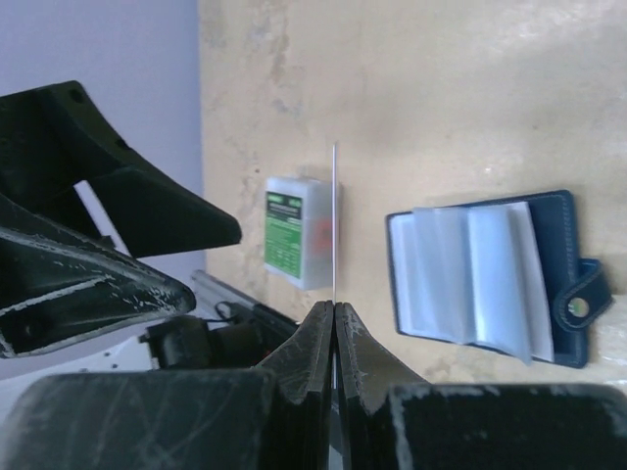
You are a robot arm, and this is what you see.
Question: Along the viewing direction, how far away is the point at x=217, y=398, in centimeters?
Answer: Approx. 3 centimeters

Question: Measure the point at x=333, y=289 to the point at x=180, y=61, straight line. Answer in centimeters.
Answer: Approx. 55 centimeters

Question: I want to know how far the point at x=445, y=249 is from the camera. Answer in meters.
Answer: Approx. 0.30 meters

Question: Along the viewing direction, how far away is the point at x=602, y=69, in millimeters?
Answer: Approx. 217 millimeters

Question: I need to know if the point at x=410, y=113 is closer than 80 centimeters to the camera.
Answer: Yes

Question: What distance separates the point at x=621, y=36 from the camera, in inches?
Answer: Approx. 8 inches

